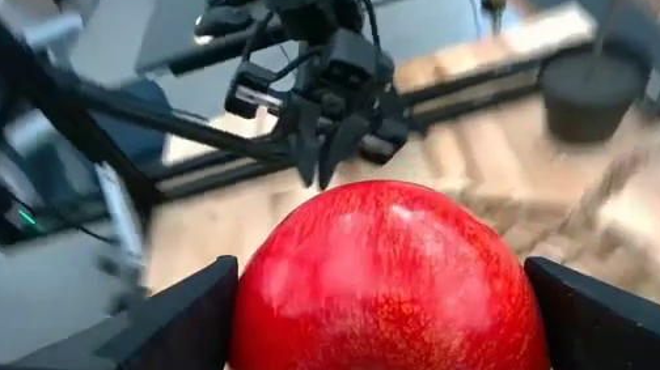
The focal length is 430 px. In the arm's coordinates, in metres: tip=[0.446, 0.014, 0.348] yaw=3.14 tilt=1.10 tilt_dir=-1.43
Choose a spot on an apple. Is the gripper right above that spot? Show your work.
Apple: pixel (390, 340)
Where the gripper would land: (388, 271)
Error right in the picture ≈ 0.003 m
Error up in the picture ≈ -0.026 m
Picture right, in the arm's axes = (cos(yaw), sin(yaw)) = (cos(3.14), sin(3.14)) = (-1.000, 0.002)
Picture up, in the arm's axes = (-sin(yaw), cos(yaw)) = (-0.002, -1.000)
Move = error right × picture right + error up × picture up = 0.003 × (-1.000, 0.002) + (-0.026) × (-0.002, -1.000) = (-0.003, 0.026) m
Target = tip + move = (0.446, 0.014) + (-0.003, 0.026) = (0.443, 0.040) m
Length of the move = √((-0.003)² + 0.026²) = 0.026 m
Lined up (within 0.02 m)? 0.026 ≥ 0.02, so no
